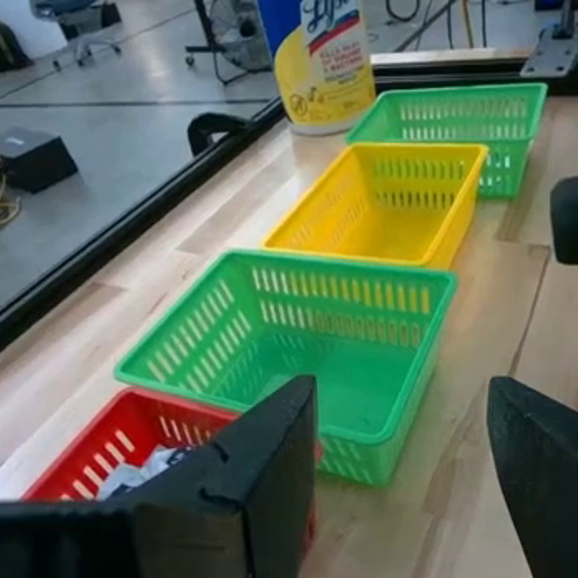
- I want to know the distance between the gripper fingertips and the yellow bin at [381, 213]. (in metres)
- Roughly 0.348 m.
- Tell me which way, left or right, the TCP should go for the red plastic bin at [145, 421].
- Left.
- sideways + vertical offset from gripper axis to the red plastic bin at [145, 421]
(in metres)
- 0.113 m left, 0.088 m down.
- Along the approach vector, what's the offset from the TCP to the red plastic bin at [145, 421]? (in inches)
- Roughly 5.1 in.
